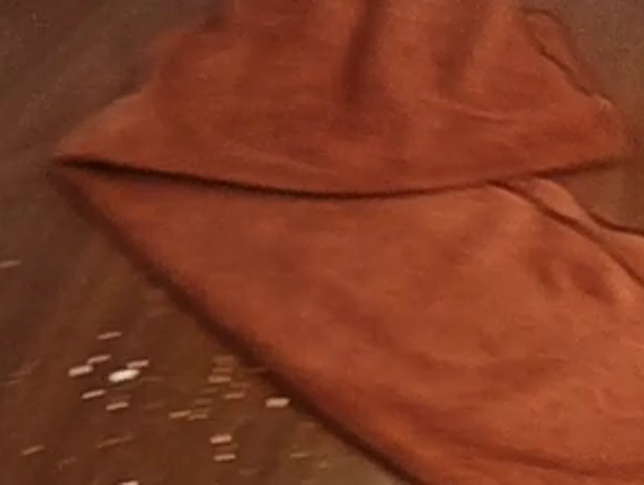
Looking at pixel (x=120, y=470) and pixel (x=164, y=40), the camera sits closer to pixel (x=120, y=470).
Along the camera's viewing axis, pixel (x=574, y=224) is 12 inches out.
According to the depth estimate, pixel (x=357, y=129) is 13 inches from the camera.
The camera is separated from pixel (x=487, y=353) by 11 inches.
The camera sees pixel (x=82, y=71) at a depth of 13 inches.
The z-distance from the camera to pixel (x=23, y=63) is 13 inches.
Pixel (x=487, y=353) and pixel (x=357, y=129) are 5 inches apart.
